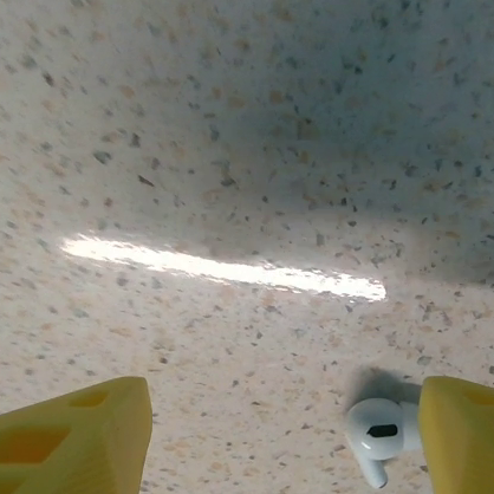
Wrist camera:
1. From the jaws, how far left or right is the earbud at pixel <382, 426>, in mm?
26 mm to the right.
2. With 40 mm more along my pointing direction, would I still be short of the earbud at pixel <382, 426>?
No.
